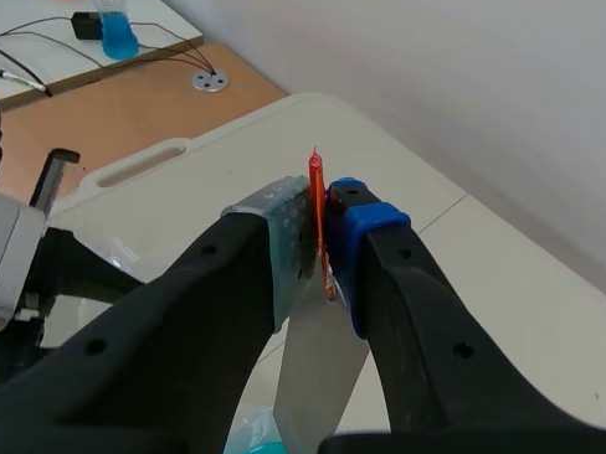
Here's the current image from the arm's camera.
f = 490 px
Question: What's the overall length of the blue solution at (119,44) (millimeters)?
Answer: I'd guess 92 millimeters.

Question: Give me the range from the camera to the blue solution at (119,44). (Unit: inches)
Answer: 38.8 inches from the camera.

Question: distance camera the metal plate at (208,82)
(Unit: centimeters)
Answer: 99.7 centimeters.

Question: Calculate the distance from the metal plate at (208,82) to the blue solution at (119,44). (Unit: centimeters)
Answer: The distance is about 19.5 centimeters.

